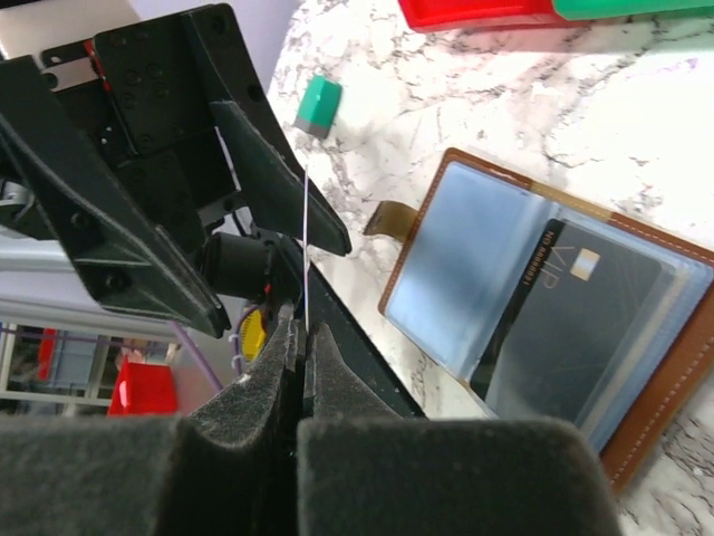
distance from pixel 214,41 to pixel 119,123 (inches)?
The real-world distance between pixel 214,41 and pixel 119,123 is approximately 2.1 in.
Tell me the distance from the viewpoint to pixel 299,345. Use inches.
Along the camera's viewing axis, pixel 299,345 is 4.6 in out.
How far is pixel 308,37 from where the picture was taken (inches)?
Pixel 308,37 lies at roughly 21.8 in from the camera.
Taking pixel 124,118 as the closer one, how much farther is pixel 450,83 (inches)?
Relative to the camera, pixel 450,83 is deeper than pixel 124,118 by 4.4 in.
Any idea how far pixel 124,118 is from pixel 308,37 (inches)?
distance from pixel 124,118 to pixel 308,37 is roughly 16.4 in
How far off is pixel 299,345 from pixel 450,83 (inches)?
Taking depth into account, pixel 450,83 and pixel 299,345 are 9.5 in apart.
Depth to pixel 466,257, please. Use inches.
The image puts pixel 466,257 at a depth of 9.6 in.
